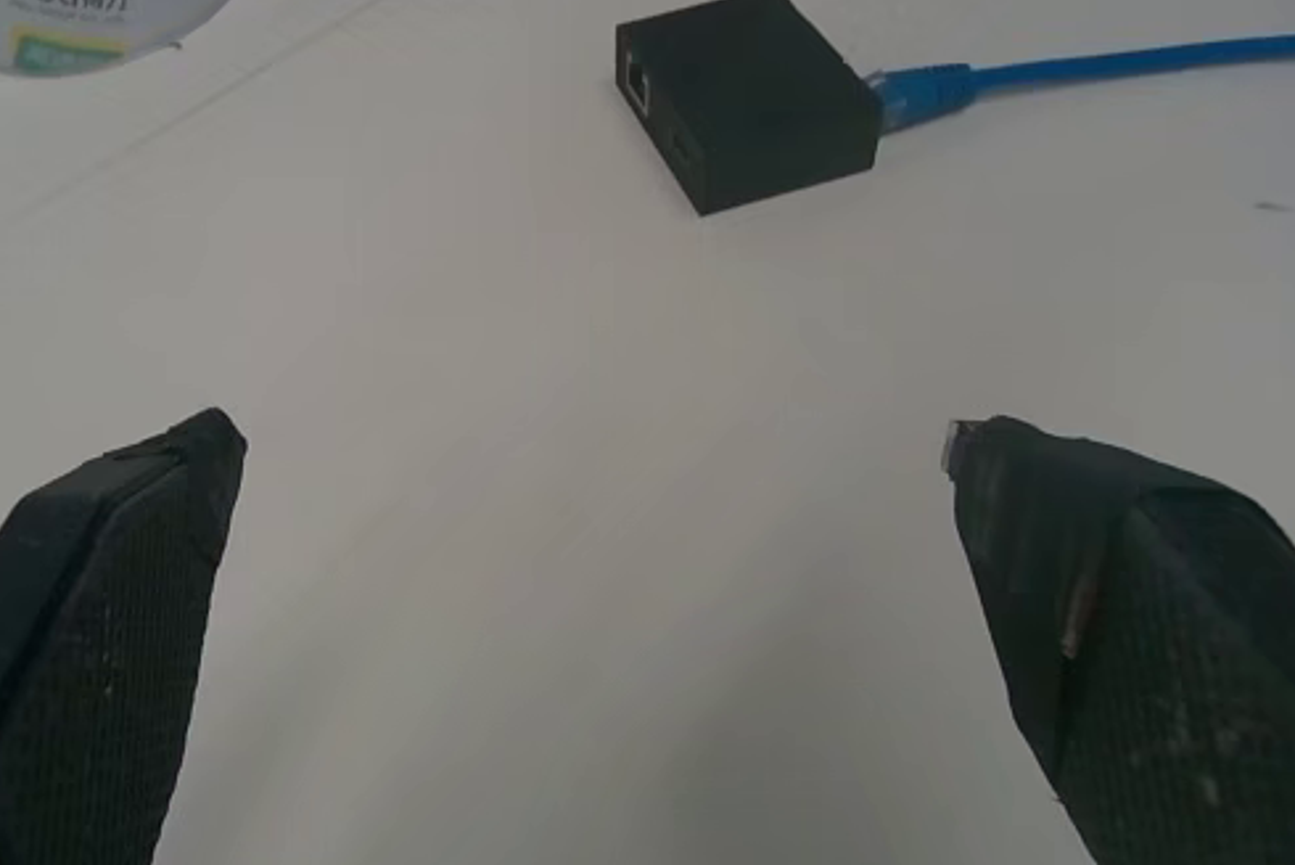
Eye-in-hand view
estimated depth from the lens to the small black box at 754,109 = 9 in
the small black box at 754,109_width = 2 in
